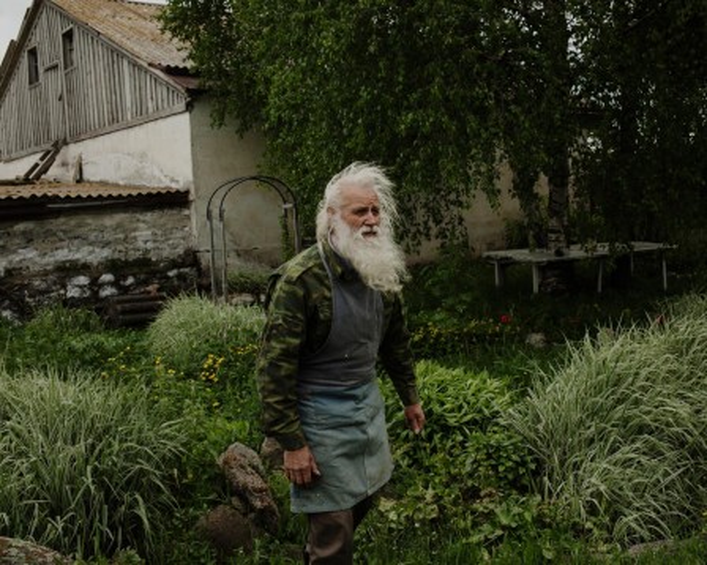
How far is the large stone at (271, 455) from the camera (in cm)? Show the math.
Edges: (271, 437), (271, 469)
True span: about 21.7 cm
Span in pixels = 469 - 437 = 32 px
Focal length: about 810 px
Distance from the camera = focal length * true span / span in pixels = 810 * 21.7 / 32 = 549.3 cm
